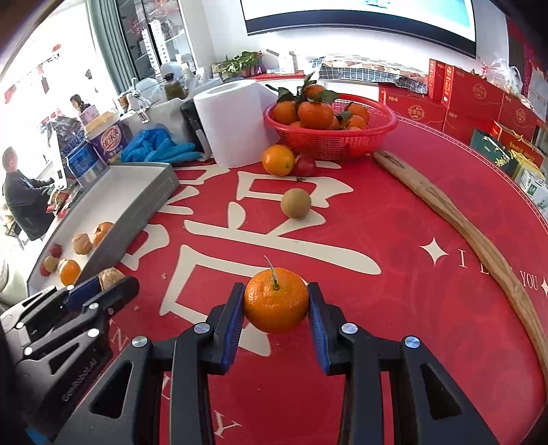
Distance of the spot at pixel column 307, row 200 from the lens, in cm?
Around 17.0 cm
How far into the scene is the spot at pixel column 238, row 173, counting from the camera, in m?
Around 0.242 m
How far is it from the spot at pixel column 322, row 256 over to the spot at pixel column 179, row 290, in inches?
Around 4.6 in
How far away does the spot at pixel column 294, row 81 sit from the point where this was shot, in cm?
Around 122.6 cm
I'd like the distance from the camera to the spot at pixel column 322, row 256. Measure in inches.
Around 6.1 in
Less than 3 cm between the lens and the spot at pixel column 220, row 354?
No
